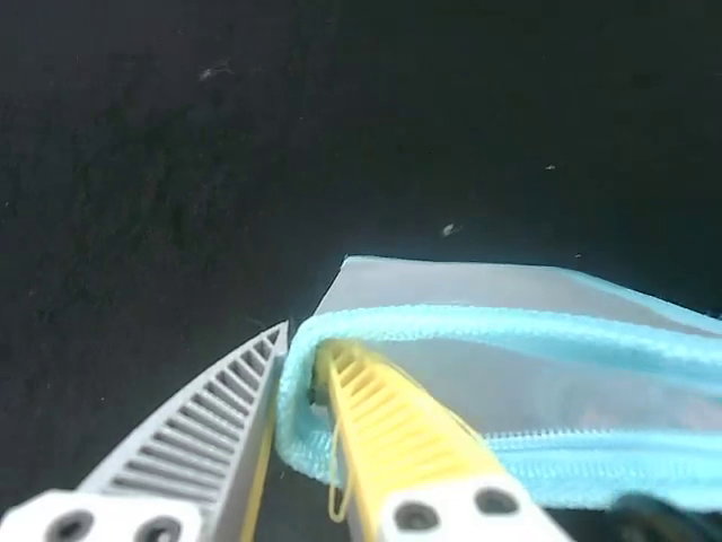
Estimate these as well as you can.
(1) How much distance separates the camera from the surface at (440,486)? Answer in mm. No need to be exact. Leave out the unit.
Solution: 78
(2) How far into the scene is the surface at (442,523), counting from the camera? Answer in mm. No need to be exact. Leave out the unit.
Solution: 71
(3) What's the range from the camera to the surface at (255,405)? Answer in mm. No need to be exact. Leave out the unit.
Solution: 105
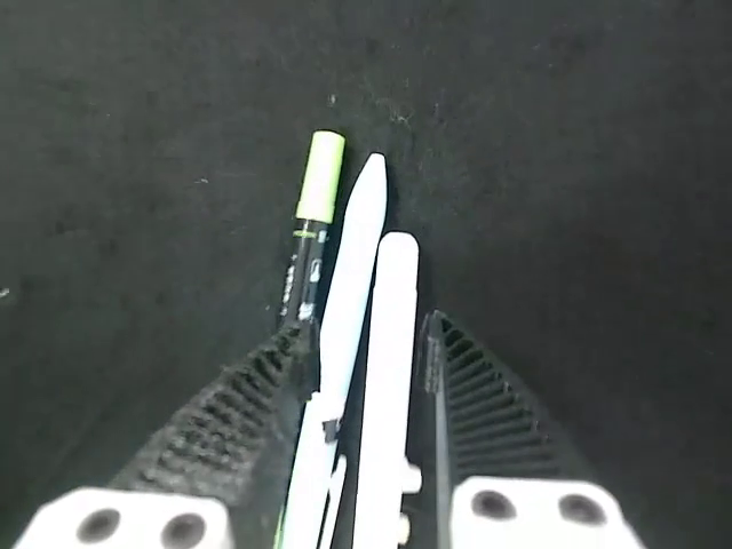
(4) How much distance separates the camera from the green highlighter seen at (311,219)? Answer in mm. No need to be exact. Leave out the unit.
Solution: 144
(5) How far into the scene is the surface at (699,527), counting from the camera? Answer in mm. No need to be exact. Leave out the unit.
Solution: 137
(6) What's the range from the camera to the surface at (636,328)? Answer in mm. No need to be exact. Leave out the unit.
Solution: 140
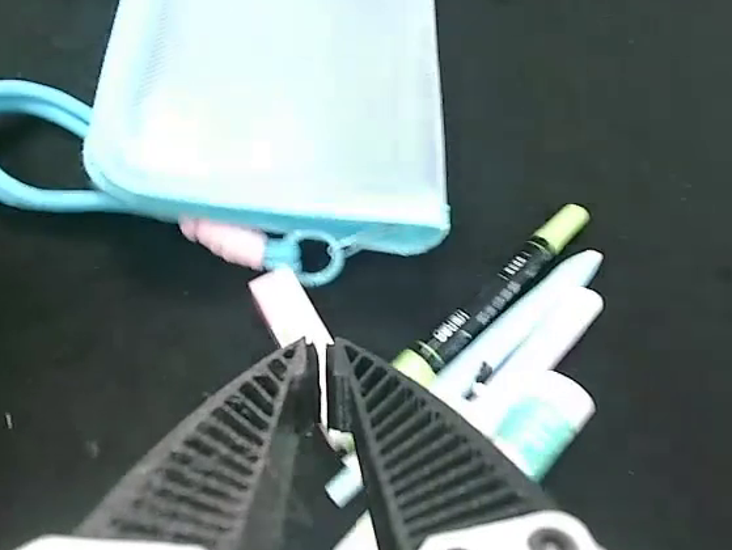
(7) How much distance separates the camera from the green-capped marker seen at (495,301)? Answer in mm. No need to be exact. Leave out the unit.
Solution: 223
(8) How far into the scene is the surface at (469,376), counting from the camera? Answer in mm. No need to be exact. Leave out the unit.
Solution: 210
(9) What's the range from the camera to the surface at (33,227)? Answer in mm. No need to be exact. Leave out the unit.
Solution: 215
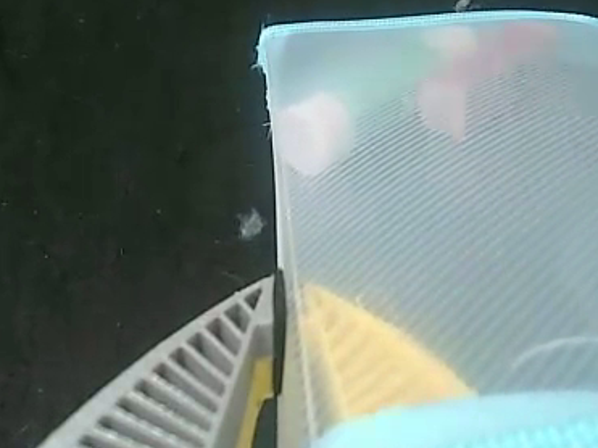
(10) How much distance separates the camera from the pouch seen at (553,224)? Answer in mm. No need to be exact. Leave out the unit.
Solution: 200
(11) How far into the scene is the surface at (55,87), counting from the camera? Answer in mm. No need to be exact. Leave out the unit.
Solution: 267
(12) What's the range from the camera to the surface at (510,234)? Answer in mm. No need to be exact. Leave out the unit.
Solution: 199
